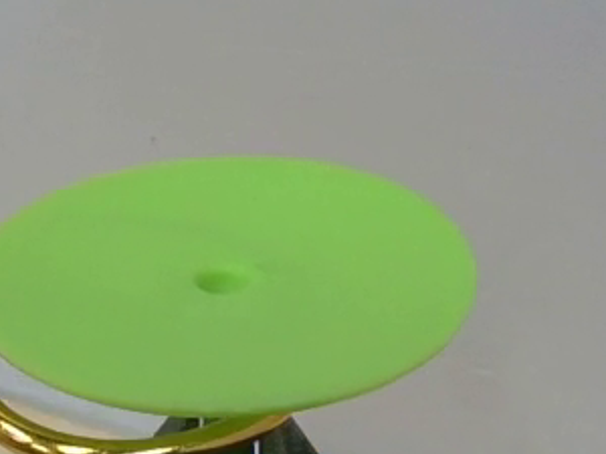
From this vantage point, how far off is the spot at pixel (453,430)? approximately 41.9 cm
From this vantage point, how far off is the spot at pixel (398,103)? approximately 35.2 cm
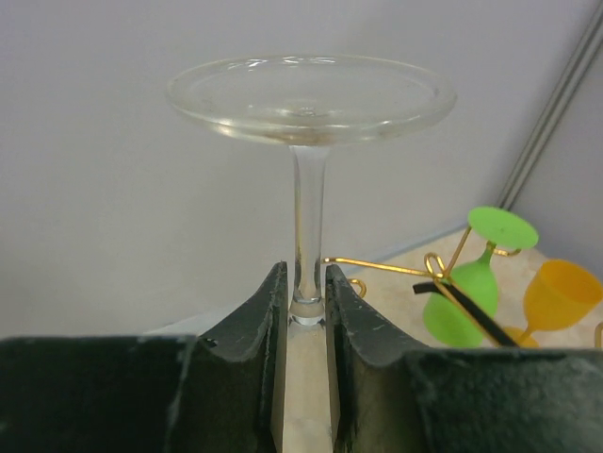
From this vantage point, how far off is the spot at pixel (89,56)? approximately 32.5 cm
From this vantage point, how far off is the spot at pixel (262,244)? approximately 58.8 cm
